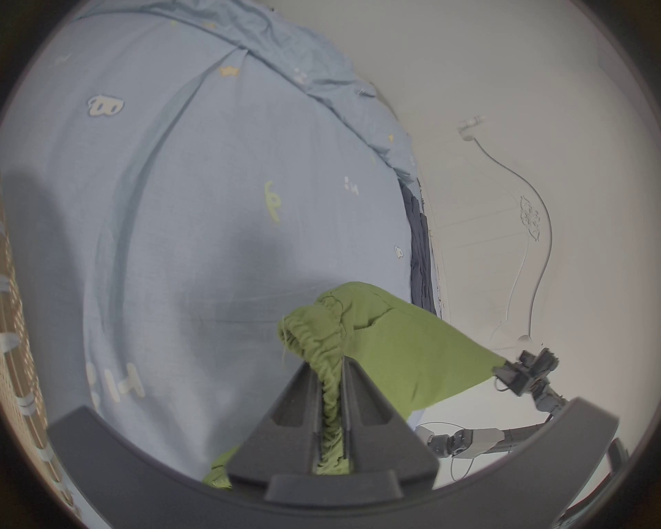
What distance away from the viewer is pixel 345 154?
35.9 centimetres

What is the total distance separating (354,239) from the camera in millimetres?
316

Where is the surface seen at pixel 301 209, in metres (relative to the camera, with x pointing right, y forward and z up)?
(-0.038, 0.233, 0.074)

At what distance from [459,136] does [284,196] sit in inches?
49.79

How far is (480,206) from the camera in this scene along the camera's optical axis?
2.412 feet

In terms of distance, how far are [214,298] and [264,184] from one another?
0.455 feet

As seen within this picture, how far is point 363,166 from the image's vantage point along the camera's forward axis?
41.9 cm

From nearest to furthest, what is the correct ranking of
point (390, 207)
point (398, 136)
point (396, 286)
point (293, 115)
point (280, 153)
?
point (280, 153) → point (293, 115) → point (396, 286) → point (390, 207) → point (398, 136)

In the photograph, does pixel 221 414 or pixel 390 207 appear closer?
pixel 221 414

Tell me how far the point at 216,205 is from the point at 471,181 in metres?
1.15

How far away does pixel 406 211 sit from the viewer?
62.7cm

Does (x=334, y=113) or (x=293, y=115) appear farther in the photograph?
(x=334, y=113)

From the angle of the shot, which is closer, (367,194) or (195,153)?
(195,153)

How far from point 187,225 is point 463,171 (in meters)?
1.22

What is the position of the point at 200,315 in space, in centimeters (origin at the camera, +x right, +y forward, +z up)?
(-10.7, 12.5, -4.2)

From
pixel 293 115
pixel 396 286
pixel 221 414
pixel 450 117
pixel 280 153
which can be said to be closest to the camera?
pixel 221 414

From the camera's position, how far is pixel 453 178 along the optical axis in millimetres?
840

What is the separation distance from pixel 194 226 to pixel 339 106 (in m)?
0.45

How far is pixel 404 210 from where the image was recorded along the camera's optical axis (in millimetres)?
599

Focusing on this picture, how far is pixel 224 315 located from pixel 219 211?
9.7cm

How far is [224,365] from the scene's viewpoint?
130mm

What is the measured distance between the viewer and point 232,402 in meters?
0.12

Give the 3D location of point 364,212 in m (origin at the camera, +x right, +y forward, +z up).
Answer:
(0.072, 0.365, 0.111)
